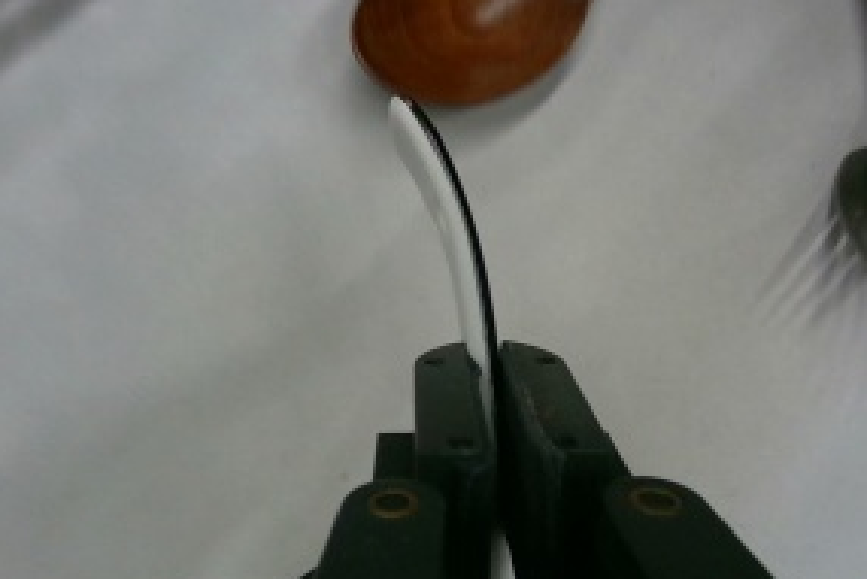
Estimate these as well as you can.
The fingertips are 3.1 centimetres off the table.
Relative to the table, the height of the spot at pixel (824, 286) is 0.0 centimetres.
